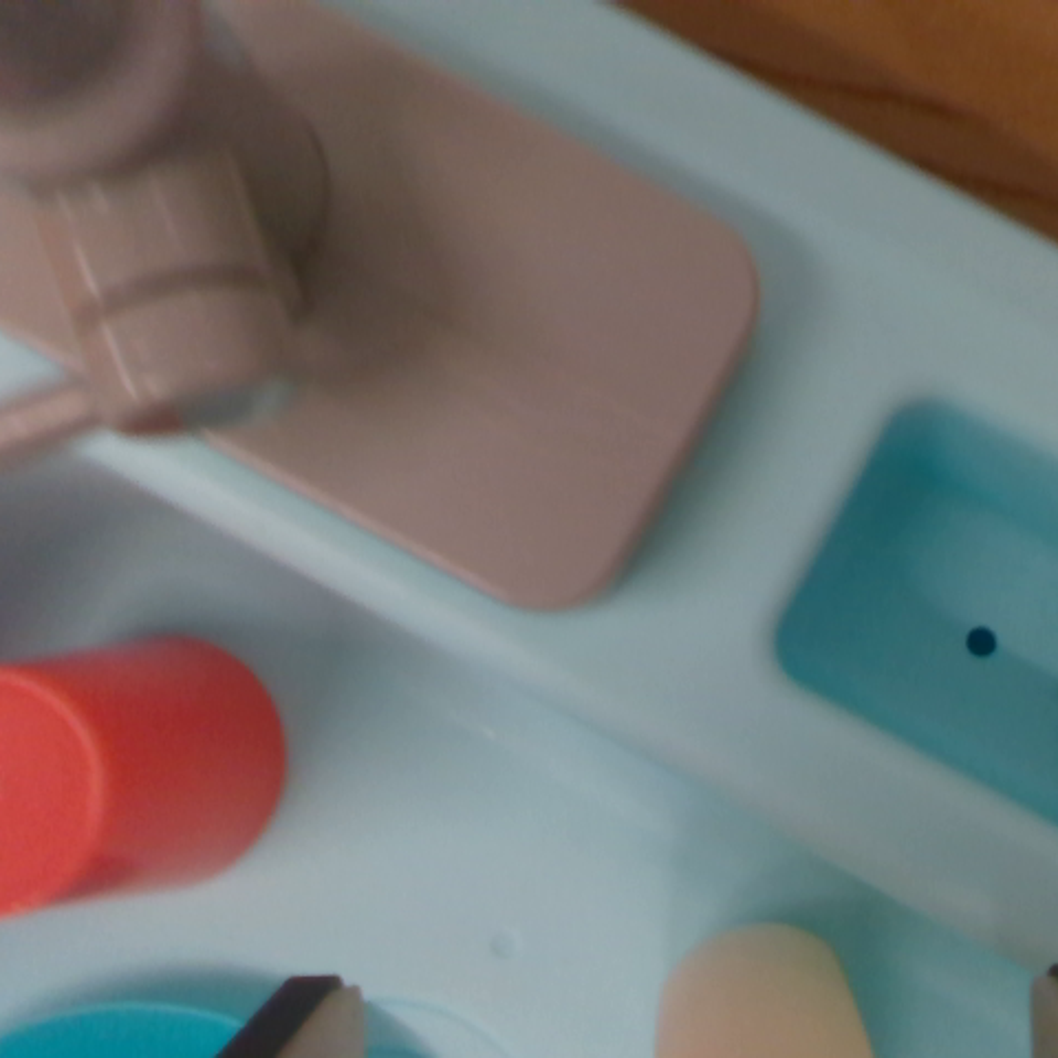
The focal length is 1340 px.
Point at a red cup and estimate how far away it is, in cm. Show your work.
Position in the image: (137, 754)
Edges: (107, 649), (147, 886)
Span in pixels = √((147 - 107)² + (886 - 649)²) = 240 px
Actual span ≈ 3.3 cm
Distance = focal length · actual span / span in pixels = 1340 · 3.3 / 240 = 18.4 cm
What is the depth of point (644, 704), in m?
0.16
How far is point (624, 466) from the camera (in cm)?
14.8
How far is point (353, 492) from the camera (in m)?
0.15
